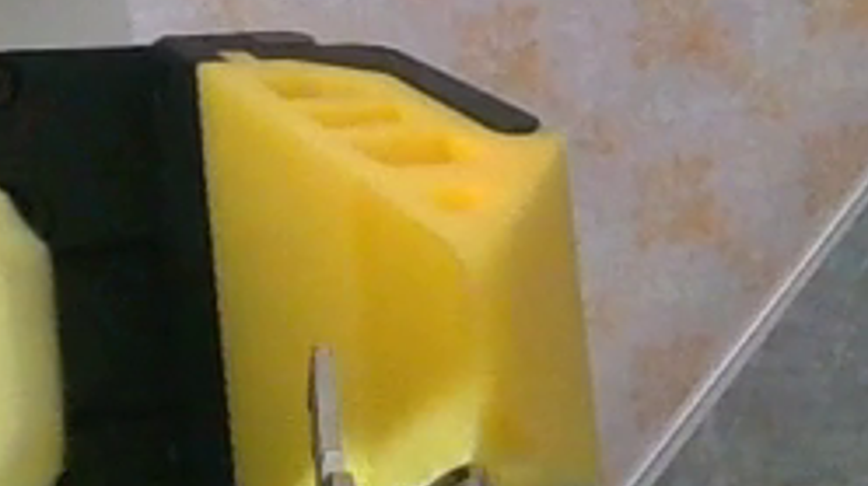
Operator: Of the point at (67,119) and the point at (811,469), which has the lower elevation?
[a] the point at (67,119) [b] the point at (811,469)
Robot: b
